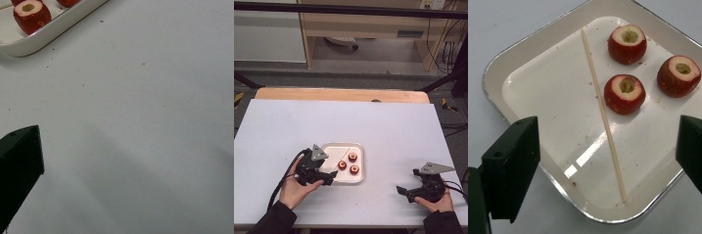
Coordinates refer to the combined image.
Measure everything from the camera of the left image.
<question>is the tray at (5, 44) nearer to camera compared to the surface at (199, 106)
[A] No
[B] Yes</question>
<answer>A</answer>
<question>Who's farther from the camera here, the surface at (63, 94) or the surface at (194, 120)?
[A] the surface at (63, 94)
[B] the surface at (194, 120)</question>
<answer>A</answer>
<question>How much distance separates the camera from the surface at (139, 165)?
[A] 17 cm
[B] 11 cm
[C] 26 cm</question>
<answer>B</answer>
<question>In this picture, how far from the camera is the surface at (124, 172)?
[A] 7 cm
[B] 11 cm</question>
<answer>B</answer>
